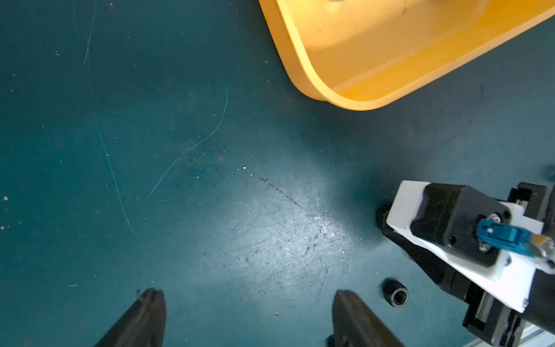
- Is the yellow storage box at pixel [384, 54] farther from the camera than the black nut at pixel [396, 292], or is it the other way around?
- The black nut.
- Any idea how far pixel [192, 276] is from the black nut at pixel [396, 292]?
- 207 millimeters.
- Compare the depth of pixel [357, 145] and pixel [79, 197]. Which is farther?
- Pixel [357, 145].
